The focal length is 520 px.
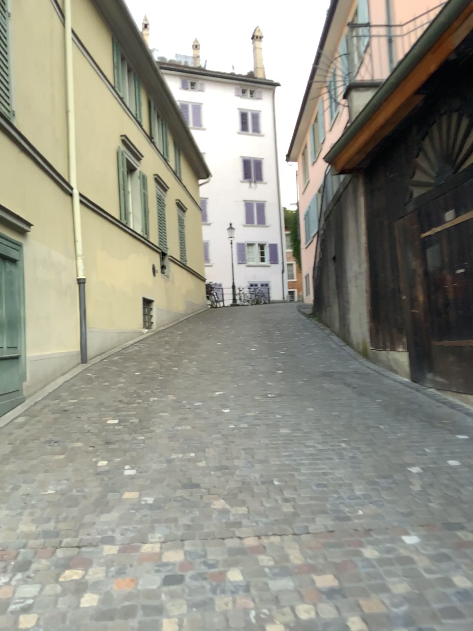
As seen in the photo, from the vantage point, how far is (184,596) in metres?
2.30

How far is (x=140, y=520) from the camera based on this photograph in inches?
118

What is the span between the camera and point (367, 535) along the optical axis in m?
2.79

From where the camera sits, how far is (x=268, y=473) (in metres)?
3.71

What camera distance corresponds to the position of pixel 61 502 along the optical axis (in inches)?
127

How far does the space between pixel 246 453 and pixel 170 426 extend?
1028 mm

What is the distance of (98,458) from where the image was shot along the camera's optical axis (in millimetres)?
4016

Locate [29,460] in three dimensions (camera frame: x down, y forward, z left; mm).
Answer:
(1120, 3979, 1582)

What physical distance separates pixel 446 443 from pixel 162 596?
2.85m

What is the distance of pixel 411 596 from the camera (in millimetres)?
2258

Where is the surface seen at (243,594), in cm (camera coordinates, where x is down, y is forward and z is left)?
(123, 230, -3)

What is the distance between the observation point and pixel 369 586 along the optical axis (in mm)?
2328

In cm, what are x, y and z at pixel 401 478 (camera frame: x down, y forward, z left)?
(112, 358, -112)

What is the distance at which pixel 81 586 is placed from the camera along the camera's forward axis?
2371 millimetres
